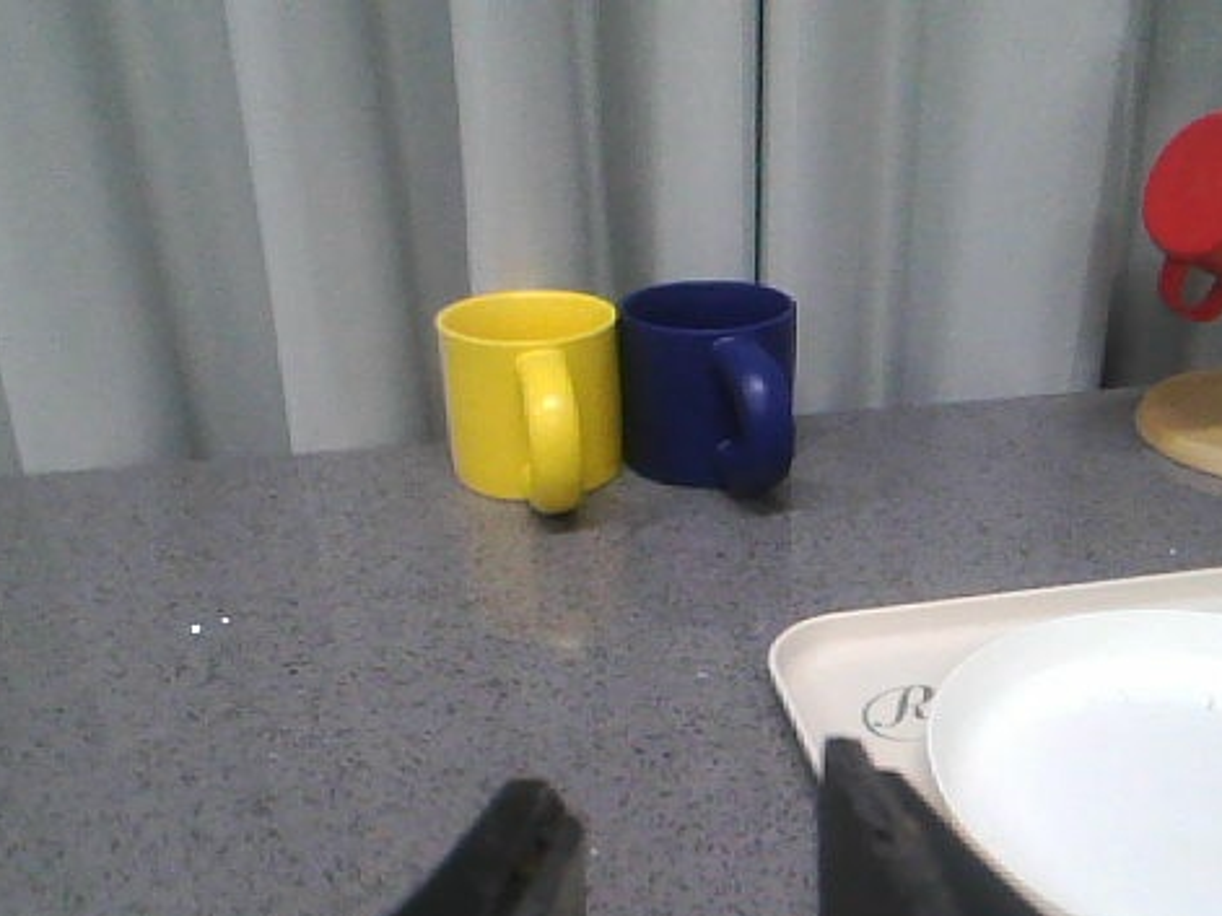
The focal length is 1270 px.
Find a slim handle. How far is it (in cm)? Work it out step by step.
Location: (753, 460)
Edge pixels: (750, 339), (757, 495)
Size in the image = √((757 − 750)² + (495 − 339)²) = 156 px
Physical size ≈ 7.3 cm
Depth = focal length × physical size ÷ size in the image = 1270 × 7.3 ÷ 156 = 59.4 cm
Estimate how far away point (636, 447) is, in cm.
64.3
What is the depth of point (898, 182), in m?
0.69
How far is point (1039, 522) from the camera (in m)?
0.59
